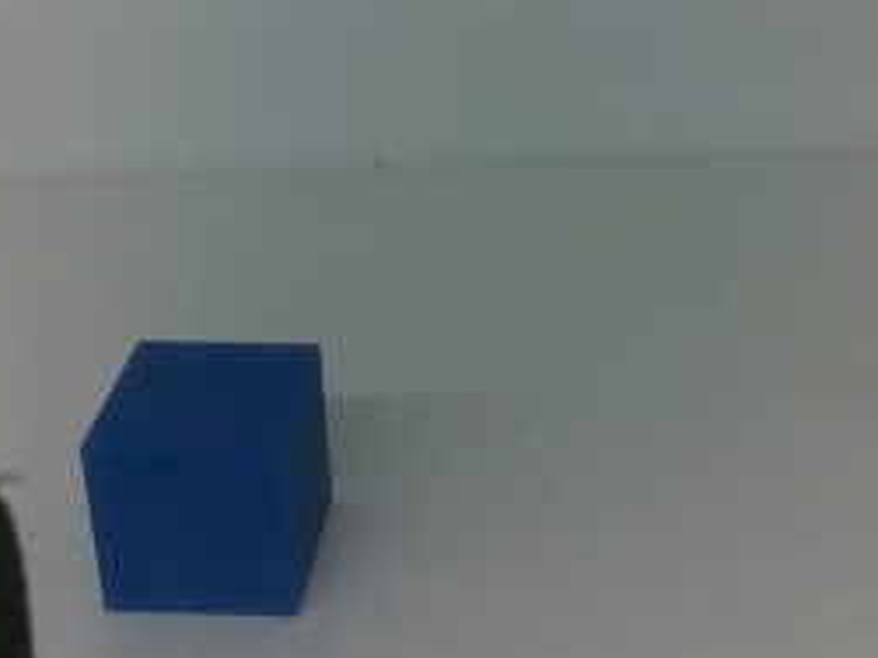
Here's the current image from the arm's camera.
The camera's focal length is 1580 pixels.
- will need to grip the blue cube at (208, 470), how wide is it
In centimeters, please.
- Approx. 6.6 centimeters.
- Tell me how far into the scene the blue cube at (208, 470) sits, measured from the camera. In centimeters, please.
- Approx. 38.4 centimeters.
